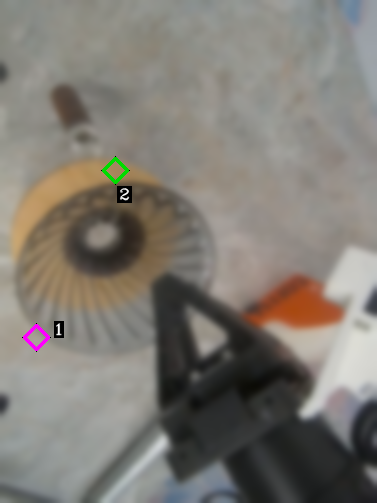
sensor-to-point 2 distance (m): 0.23
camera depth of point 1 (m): 0.38
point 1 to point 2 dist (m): 0.25
